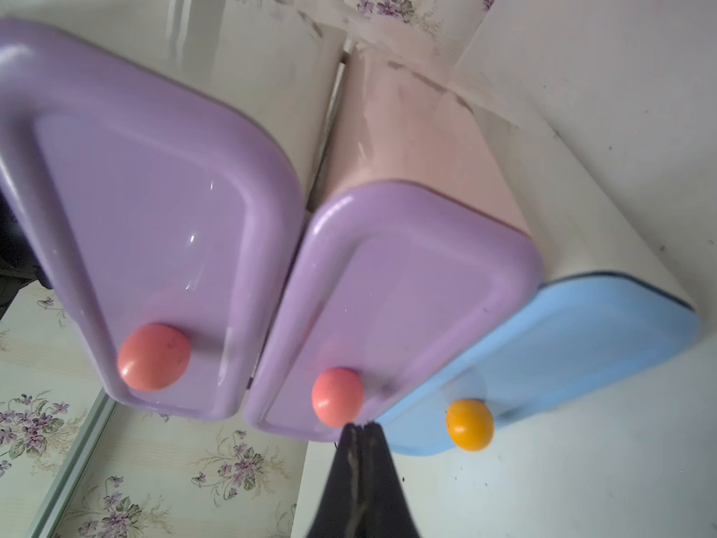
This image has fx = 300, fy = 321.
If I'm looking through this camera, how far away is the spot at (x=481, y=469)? 189 millimetres, roughly.
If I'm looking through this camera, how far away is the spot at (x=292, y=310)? 97 millimetres, roughly.
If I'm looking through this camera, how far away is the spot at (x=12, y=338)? 567 millimetres, roughly.
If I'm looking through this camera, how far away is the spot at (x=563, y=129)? 215 millimetres, roughly.
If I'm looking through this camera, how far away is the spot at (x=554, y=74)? 240 millimetres, roughly.
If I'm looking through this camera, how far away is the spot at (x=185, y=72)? 69 millimetres, roughly.
